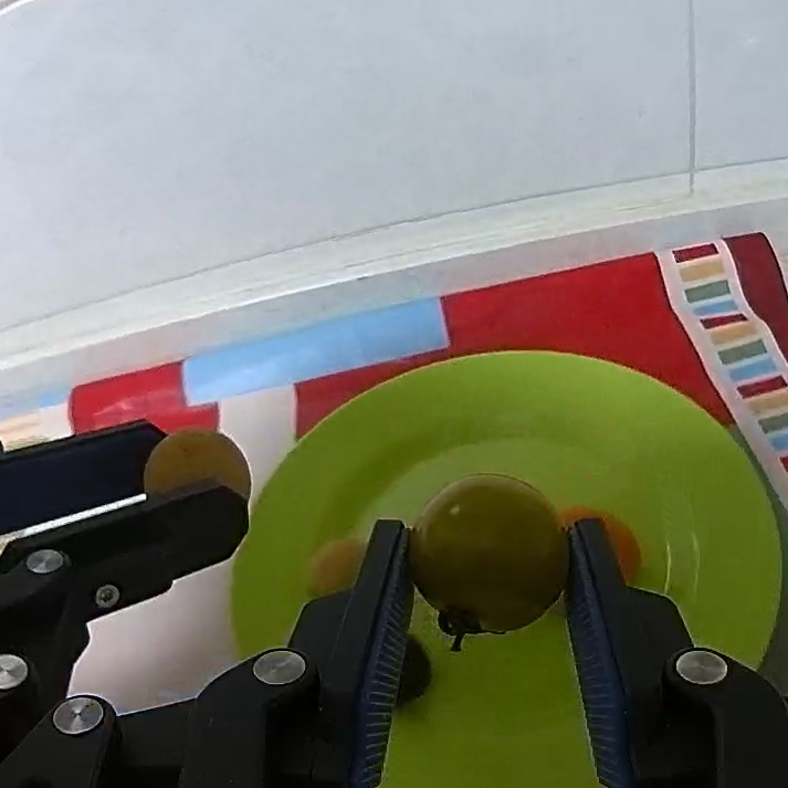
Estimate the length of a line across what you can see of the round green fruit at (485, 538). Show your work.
Actual size: about 2.7 cm
Opposite edges: (470, 476), (508, 631)
Size in the image = sqrt((508 - 470)^2 + (631 - 476)^2) = 160 px
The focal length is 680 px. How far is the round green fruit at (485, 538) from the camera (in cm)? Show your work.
Depth = focal length * actual size / size in the image = 680 * 2.7 / 160 = 11.5 cm
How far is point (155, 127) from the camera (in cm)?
30.9
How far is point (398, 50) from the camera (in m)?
0.310
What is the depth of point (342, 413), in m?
0.323
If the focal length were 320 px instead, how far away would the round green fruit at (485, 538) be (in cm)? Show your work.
Depth = focal length * actual size / size in the image = 320 * 2.7 / 160 = 5.4 cm
